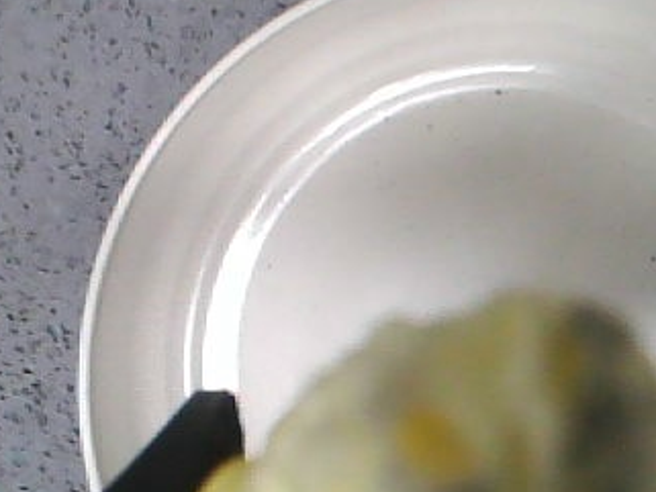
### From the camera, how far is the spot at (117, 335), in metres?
Approximately 0.246 metres

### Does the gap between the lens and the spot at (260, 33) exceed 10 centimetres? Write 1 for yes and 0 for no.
1

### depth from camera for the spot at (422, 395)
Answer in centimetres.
Approximately 7.8 centimetres

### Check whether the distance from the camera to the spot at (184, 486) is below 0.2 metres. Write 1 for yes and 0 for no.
1

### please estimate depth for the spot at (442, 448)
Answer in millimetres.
Approximately 74 millimetres

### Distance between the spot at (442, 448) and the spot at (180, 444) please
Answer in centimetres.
Approximately 3.8 centimetres

